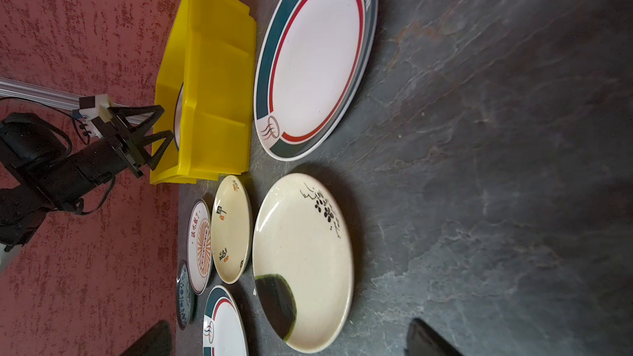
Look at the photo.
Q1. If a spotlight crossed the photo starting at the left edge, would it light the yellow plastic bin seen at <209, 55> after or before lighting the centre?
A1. before

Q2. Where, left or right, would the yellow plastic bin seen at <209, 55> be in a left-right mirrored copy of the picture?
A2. right

